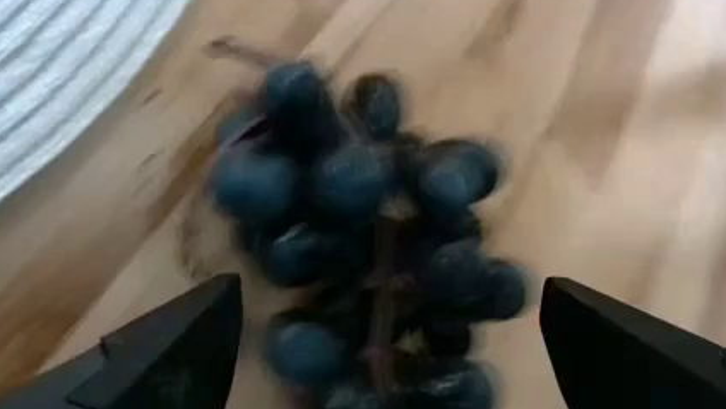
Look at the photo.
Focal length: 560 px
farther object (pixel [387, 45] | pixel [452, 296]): Pixel [387, 45]
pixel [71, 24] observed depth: 0.13 meters
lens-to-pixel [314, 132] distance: 0.12 meters
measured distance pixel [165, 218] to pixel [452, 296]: 0.07 meters
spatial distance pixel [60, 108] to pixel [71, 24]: 0.02 meters
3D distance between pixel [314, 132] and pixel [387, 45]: 0.08 meters
